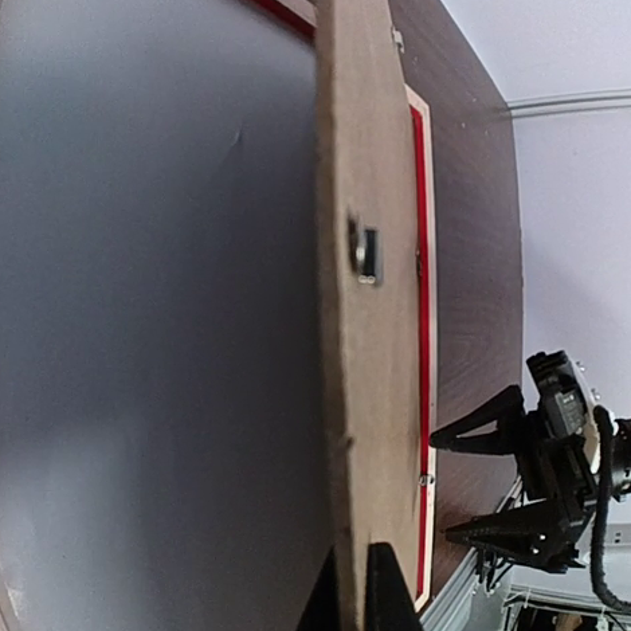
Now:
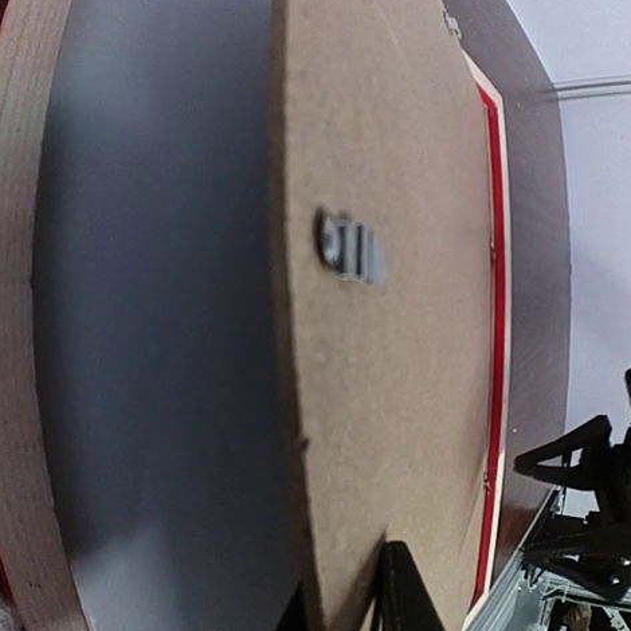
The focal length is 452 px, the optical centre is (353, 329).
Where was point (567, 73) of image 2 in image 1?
[520, 92]
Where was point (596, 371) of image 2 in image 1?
hidden
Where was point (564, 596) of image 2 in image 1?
[526, 602]
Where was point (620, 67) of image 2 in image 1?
[573, 86]
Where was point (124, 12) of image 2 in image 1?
[74, 65]
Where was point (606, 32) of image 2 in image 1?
[557, 53]
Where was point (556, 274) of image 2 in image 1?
[504, 287]
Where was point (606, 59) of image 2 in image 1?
[558, 78]
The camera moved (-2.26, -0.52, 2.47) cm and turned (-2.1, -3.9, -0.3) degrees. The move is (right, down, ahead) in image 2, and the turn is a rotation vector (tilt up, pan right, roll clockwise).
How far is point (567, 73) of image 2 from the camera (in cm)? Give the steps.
Same point in image 1: (520, 92)
Lens distortion: too large to triangulate
Estimated depth ≈ 68.3 cm
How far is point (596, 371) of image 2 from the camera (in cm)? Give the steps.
Same point in image 1: hidden, so can't triangulate
Estimated depth ≈ 75.7 cm
